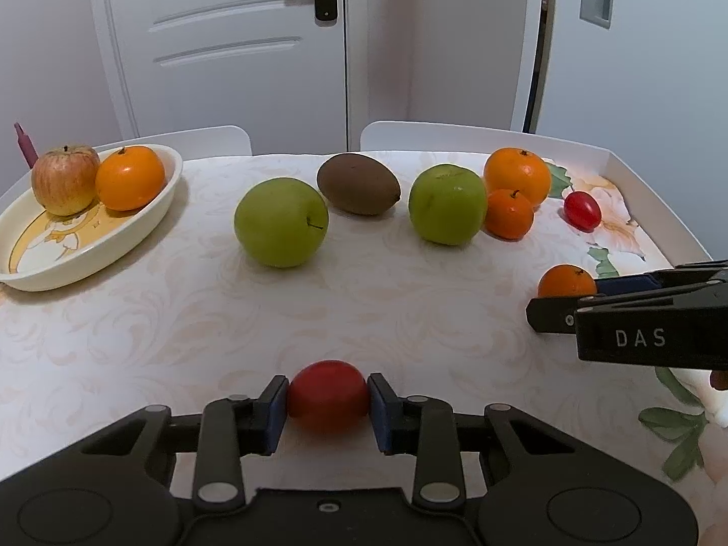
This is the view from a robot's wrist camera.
### Which side of the image centre is crowded by the small red fruit at (582,210), left or right?
right

### If this photo were printed on thin paper, held up to a light and viewed from the back, on which side would the orange at (131,176) be: right or left?
right

### Which edge should a side-to-side scan start from, right or left, if the apple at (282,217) is meant to come ahead of the small red fruit at (582,210)?
left

### Would cropping away the left half of the photo leave the orange at (131,176) in it?
no

